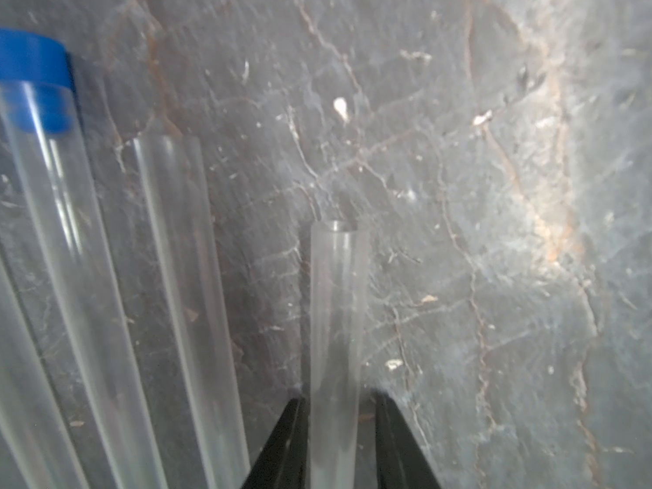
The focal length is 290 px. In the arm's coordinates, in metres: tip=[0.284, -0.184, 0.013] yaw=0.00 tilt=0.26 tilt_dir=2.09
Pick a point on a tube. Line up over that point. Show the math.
Tube: at (336, 424)
Spot straight below the gripper: (340, 414)
Error right in the picture ≈ -0.001 m
Error up in the picture ≈ -0.004 m
Picture right, in the arm's axes = (cos(yaw), sin(yaw)) = (cos(0.00), sin(0.00)) = (1.000, 0.000)
Picture up, in the arm's axes = (-sin(yaw), cos(yaw)) = (0.000, 1.000)
Move = error right × picture right + error up × picture up = -0.001 × (1.000, 0.000) + (-0.004) × (0.000, 1.000) = (-0.001, -0.004) m
New position = tip + move = (0.284, -0.184) + (-0.001, -0.004) = (0.283, -0.188) m
Distance to move = √((-0.001)² + (-0.004)²) = 0.004 m
Lined up before moving (within 0.02 m)? 0.004 < 0.02, so yes
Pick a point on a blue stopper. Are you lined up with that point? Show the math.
Blue stopper: at (17, 55)
Spot straight below the gripper: (340, 414)
Error right in the picture ≈ -0.077 m
Error up in the picture ≈ 0.098 m
Picture right, in the arm's axes = (cos(yaw), sin(yaw)) = (cos(0.00), sin(0.00)) = (1.000, 0.000)
Picture up, in the arm's axes = (-sin(yaw), cos(yaw)) = (0.000, 1.000)
Move = error right × picture right + error up × picture up = -0.077 × (1.000, 0.000) + 0.098 × (0.000, 1.000) = (-0.077, 0.098) m
New position = tip + move = (0.284, -0.184) + (-0.077, 0.098) = (0.207, -0.086) m
Distance to move = √((-0.077)² + 0.098²) = 0.125 m
Lined up (within 0.02 m)? 0.125 ≥ 0.02, so no
